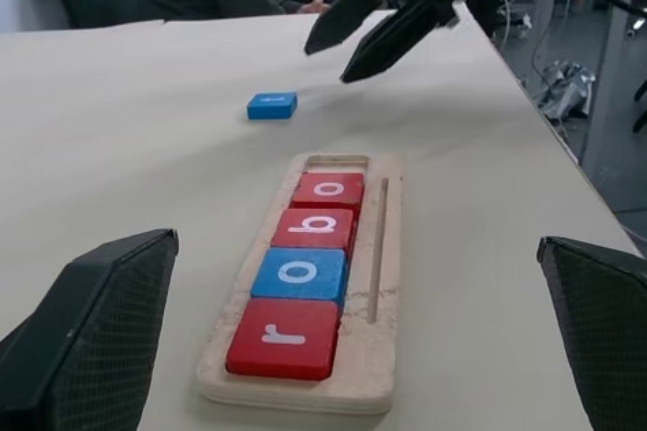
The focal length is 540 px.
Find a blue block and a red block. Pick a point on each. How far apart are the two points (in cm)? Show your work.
Blue block: at (291, 273), depth ~ 18.8 cm
Red block: at (285, 337), depth ~ 16.1 cm
Gap across the image ~ 1.7 cm
Depth gap = 18.8 - 16.1 = 2.7 cm
Total distance = sqrt(gap across the image**2 + depth gap**2) = sqrt(1.7**2 + 2.7**2) = 3.2 cm
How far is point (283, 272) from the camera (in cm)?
18.9
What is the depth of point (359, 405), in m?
0.15
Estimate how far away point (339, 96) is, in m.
0.39
